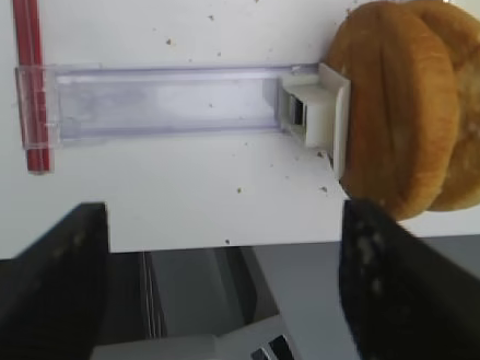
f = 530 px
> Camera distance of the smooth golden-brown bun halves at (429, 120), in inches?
roughly 7.0 in
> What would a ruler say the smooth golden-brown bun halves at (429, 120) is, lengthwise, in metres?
roughly 0.082 m
